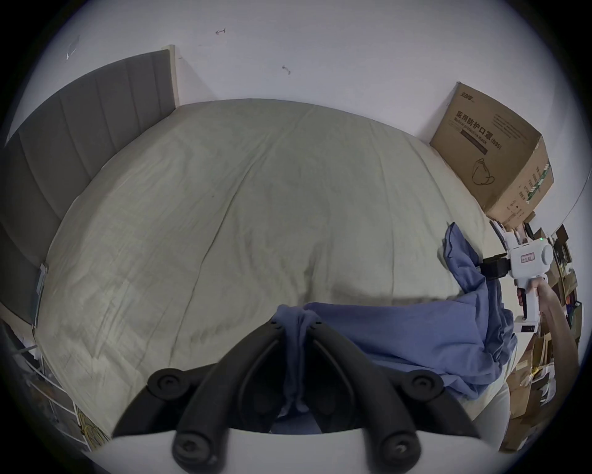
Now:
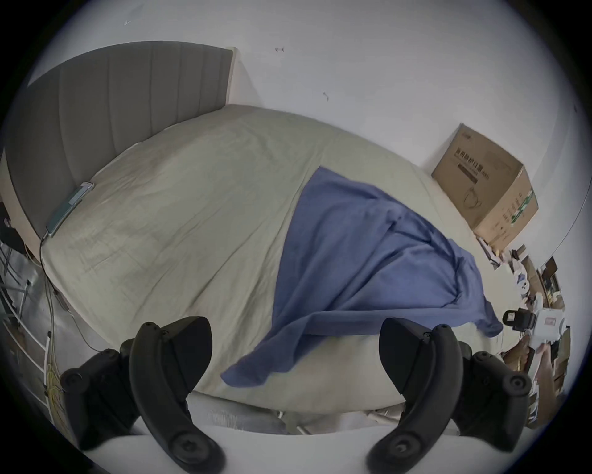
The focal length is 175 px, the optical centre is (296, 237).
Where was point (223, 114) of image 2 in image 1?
[166, 122]
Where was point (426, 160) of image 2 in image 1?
[422, 126]
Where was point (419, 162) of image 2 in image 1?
[414, 129]
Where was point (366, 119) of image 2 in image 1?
[341, 88]
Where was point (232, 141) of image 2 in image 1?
[151, 172]
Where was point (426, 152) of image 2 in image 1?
[421, 118]
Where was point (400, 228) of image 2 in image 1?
moved
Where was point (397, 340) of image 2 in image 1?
on the gripper
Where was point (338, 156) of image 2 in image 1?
[295, 149]
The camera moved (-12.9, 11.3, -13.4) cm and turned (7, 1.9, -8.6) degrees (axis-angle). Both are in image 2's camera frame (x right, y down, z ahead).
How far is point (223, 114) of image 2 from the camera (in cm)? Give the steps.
Match in image 1: (166, 122)
Lens distortion: too large to triangulate
Depth by eye ≈ 64.0 cm
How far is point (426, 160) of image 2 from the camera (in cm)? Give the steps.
Match in image 1: (422, 126)
Lens distortion: too large to triangulate
Depth by eye ≈ 95.9 cm
